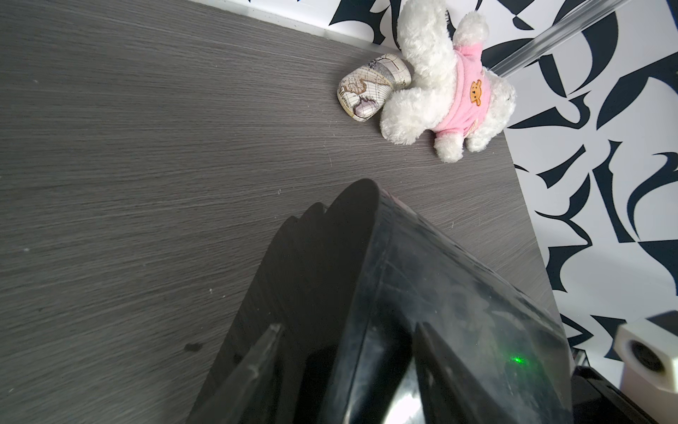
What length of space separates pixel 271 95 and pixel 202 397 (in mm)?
290

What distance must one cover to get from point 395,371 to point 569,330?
0.857 metres

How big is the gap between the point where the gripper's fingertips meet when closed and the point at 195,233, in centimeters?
19.0

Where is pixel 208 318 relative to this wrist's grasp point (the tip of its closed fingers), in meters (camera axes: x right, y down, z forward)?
(-0.122, 0.046, 0.116)

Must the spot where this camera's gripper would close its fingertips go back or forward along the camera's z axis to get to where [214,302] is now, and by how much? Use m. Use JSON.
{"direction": "forward", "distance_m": 0.121}

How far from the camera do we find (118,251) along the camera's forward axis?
190 mm

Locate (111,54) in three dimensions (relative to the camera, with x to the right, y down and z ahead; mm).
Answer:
(-216, -128, 218)

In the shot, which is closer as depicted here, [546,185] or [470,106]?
[470,106]

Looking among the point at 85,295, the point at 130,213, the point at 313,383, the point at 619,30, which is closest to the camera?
the point at 313,383

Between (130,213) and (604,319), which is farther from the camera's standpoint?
(604,319)

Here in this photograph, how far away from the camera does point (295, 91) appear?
315 mm

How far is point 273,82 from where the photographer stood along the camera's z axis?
0.986 feet

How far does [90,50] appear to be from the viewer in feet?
0.688

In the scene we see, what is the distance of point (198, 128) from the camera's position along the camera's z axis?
0.796 ft

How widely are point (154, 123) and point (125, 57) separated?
0.213 feet

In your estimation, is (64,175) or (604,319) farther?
(604,319)

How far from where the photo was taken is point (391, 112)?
0.341 metres

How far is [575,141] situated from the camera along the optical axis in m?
0.580

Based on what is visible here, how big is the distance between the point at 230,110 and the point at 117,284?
184 mm

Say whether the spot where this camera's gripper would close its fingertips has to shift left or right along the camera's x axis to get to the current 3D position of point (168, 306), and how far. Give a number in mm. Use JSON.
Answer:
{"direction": "left", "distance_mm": 149}

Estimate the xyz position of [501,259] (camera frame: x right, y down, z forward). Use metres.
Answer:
(0.331, 0.111, 0.503)

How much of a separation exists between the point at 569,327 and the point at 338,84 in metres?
0.830

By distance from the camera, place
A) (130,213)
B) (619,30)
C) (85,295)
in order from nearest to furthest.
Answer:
1. (85,295)
2. (130,213)
3. (619,30)

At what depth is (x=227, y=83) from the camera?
27.0 cm

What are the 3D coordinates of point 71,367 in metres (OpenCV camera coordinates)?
(-0.190, 0.106, 0.164)

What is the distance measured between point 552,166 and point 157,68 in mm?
827

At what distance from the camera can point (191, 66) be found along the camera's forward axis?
253mm
